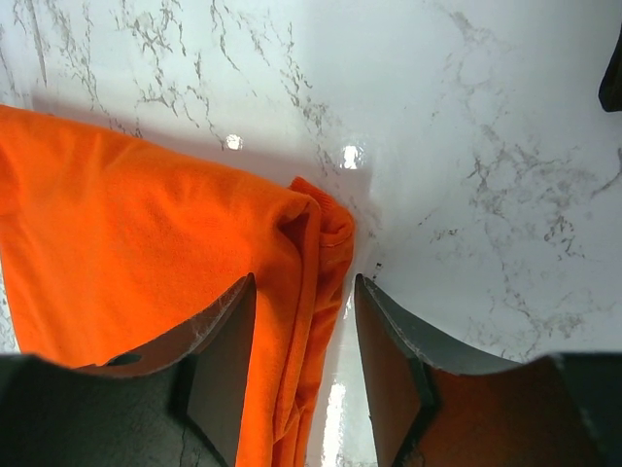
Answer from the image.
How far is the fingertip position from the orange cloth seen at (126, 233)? About 8.4 cm
